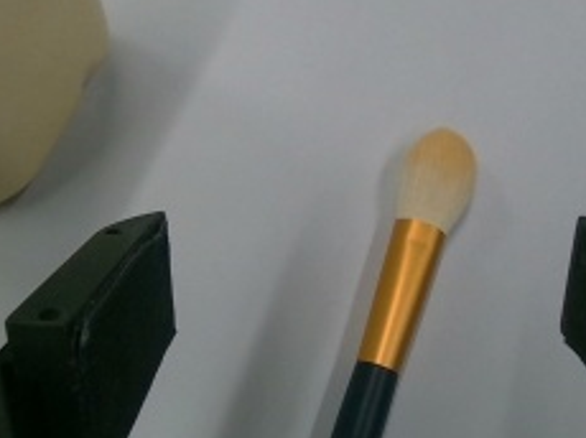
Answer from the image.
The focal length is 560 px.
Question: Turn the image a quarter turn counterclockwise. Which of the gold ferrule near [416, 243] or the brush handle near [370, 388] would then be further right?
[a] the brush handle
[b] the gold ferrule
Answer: [a] the brush handle

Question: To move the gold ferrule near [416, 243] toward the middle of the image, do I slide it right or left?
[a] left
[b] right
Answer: [a] left

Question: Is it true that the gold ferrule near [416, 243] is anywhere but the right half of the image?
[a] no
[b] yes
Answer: [a] no

